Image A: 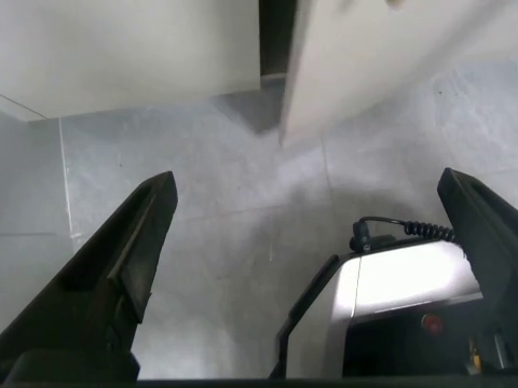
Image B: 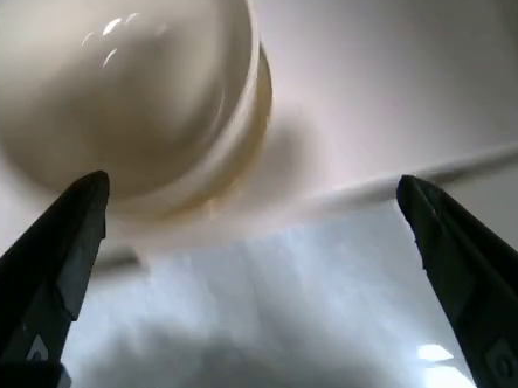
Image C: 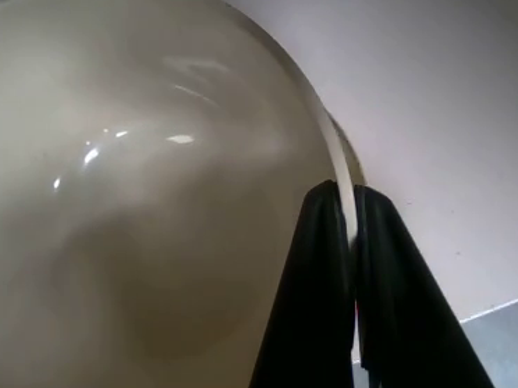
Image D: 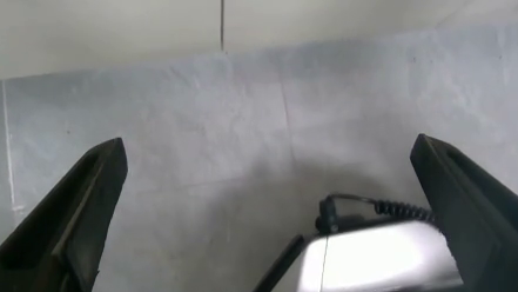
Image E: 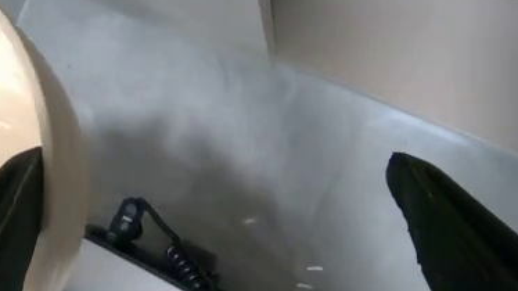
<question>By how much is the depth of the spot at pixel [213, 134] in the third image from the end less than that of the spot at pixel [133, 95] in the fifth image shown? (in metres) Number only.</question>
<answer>0.497</answer>
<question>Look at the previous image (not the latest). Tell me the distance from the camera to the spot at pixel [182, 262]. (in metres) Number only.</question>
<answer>0.741</answer>
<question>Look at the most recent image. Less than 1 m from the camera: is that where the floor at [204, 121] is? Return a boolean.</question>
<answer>true</answer>
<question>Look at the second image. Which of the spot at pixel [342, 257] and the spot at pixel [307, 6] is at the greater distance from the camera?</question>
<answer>spot at pixel [342, 257]</answer>
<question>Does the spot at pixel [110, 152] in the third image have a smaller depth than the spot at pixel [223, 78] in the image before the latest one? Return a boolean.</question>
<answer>true</answer>
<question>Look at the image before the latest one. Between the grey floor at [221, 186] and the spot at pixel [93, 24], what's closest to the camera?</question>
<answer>spot at pixel [93, 24]</answer>
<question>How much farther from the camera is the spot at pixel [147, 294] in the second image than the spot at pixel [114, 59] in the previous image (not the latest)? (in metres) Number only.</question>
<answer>0.095</answer>
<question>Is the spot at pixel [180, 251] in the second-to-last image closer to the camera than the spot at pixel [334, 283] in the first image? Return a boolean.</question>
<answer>false</answer>
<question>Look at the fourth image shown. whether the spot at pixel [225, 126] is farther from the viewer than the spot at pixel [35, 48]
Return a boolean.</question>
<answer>true</answer>
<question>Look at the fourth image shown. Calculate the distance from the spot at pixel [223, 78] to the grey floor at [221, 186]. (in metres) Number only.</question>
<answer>0.218</answer>
